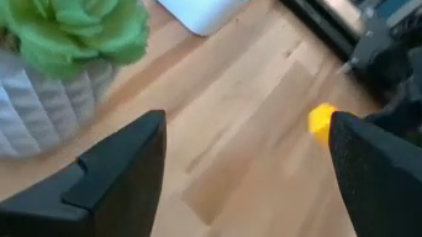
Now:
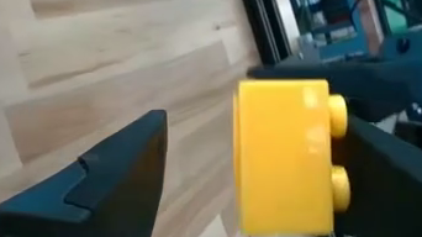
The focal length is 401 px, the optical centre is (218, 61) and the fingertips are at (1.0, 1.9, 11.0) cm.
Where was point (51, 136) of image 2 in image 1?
[216, 200]
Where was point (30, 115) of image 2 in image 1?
[196, 192]
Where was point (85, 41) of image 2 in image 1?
[203, 122]
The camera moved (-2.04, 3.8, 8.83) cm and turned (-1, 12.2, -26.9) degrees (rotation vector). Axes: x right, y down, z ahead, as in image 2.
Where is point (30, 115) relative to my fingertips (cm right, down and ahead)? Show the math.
Match in image 1: (196, 192)
Lens distortion: small
With the camera's turn undone = (196, 192) rotated by (1, -12.2, 26.9) degrees = (52, 145)
Parallax in y = 145 - 115 = 30 px
Pixels from centre = 145 - 61 = 84 px
Depth = (focal length × move down - pixels from centre × move ahead) / parallax = (401 × 3.8 - 84 × 8.83) / 30 = (1523.8 - 741.72) / 30 = 782.08 / 30 = 26.1 cm
Right of the camera = (x - centre x) × depth / focal length = (30 - 218) × 26.1 / 401 = -12.2 cm
Down from the camera = (y - centre y) × depth / focal length = (115 - 61) × 26.1 / 401 = 3.5 cm
From the fingertips = (right, down, depth) - fingertips = (-12.2, 3.5, 26.1) - (1.0, 1.9, 11.0) = (-13.2, 1.6, 15.1) cm
Would the fingertips close on that exact spot? no
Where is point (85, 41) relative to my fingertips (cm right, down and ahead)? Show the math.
Match in image 1: (203, 122)
Lens distortion: small
With the camera's turn undone = (203, 122) rotated by (1, -12.2, 26.9) degrees = (93, 83)
Parallax in y = 83 - 41 = 42 px
Pixels from centre = 83 - 61 = 22 px
Depth = (focal length × move down - pixels from centre × move ahead) / parallax = (401 × 3.8 - 22 × 8.83) / 42 = (1523.8 - 194.26) / 42 = 1329.54 / 42 = 31.7 cm
Right of the camera = (x - centre x) × depth / focal length = (85 - 218) × 31.7 / 401 = -10.5 cm
Down from the camera = (y - centre y) × depth / focal length = (41 - 61) × 31.7 / 401 = -1.6 cm
From the fingertips = (right, down, depth) - fingertips = (-10.5, -1.6, 31.7) - (1.0, 1.9, 11.0) = (-11.5, -3.5, 20.7) cm
Would the fingertips close on that exact spot? no
